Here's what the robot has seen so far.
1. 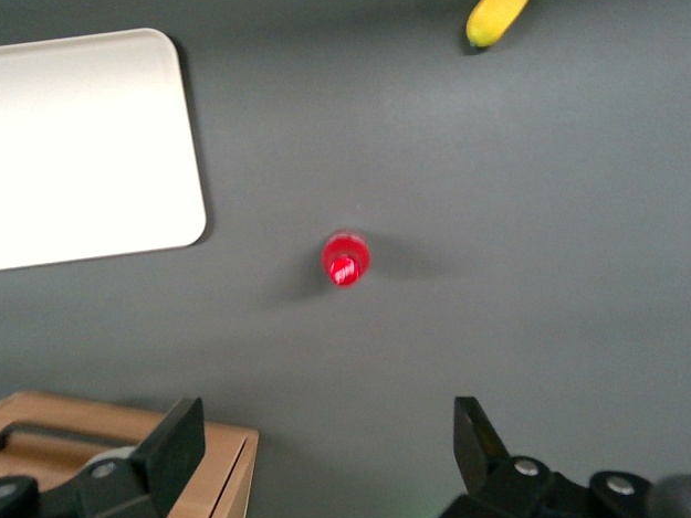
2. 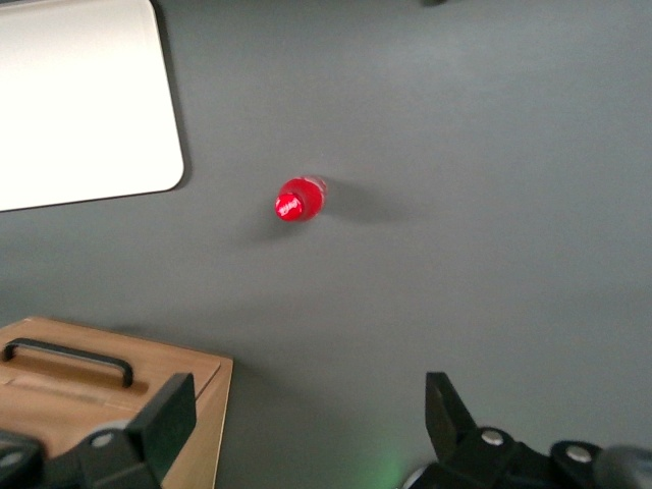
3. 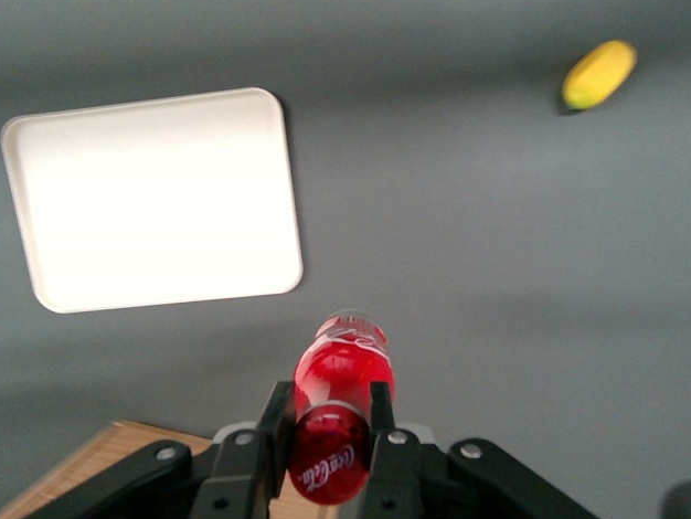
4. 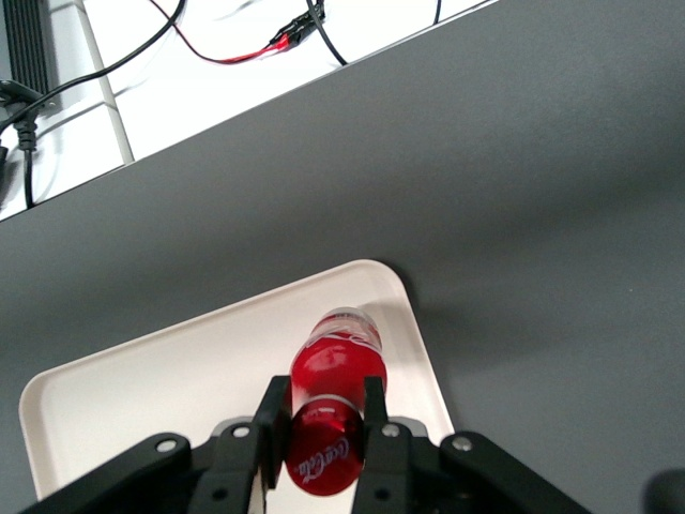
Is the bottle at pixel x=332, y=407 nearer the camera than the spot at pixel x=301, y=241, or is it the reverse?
bottle at pixel x=332, y=407
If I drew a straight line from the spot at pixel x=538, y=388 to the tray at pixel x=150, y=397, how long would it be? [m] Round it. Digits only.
0.33
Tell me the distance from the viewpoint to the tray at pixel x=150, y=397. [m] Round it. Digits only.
0.37
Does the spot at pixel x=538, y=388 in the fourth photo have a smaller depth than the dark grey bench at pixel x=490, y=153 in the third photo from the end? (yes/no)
Yes.
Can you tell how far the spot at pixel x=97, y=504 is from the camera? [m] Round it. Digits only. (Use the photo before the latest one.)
0.09
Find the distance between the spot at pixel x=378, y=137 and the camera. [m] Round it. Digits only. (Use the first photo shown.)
0.54
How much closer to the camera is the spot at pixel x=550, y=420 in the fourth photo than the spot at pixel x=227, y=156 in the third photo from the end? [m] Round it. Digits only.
0.24
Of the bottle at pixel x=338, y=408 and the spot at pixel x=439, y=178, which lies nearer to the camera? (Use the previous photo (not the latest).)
bottle at pixel x=338, y=408
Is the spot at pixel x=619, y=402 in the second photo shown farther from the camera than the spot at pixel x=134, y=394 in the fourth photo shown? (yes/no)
Yes.
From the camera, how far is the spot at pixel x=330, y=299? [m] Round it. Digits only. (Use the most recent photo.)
0.35
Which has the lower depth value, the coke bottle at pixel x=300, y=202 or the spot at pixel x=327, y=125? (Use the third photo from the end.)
coke bottle at pixel x=300, y=202
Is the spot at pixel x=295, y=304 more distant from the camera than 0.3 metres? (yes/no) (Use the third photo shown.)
Yes.
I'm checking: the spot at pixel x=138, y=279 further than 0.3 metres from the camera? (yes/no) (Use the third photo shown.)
Yes.
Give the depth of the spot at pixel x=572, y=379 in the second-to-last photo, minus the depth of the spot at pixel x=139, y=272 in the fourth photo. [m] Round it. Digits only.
0.19
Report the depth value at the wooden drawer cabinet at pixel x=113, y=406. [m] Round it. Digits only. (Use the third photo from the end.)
0.45
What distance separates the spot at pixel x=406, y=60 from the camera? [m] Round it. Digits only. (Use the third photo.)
0.53
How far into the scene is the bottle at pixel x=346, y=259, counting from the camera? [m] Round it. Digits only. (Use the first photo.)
0.38
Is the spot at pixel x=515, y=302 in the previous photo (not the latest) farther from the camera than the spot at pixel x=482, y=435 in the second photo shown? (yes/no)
Yes.
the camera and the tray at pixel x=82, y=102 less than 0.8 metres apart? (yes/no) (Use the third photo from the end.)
Yes.
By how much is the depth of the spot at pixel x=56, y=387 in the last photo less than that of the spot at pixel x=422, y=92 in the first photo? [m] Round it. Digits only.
0.15
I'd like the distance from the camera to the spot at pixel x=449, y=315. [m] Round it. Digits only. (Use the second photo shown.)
0.58
